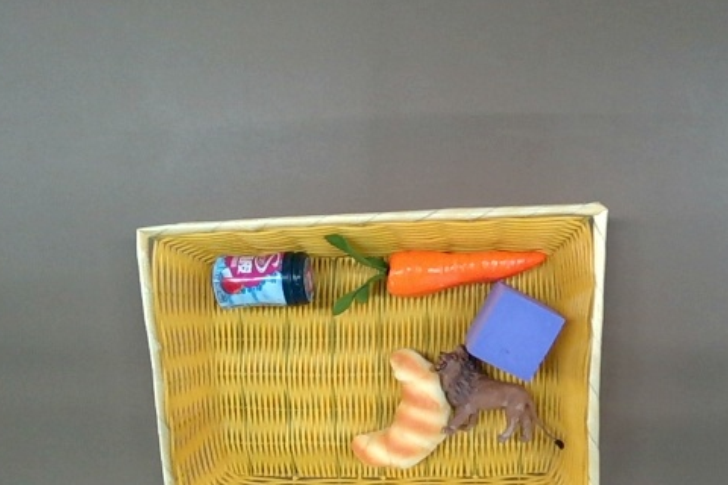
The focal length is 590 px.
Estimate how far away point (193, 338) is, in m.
0.54
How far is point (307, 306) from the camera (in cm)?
55.1
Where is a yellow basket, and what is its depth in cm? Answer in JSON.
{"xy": [266, 390], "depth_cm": 56.5}
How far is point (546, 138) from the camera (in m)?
0.53
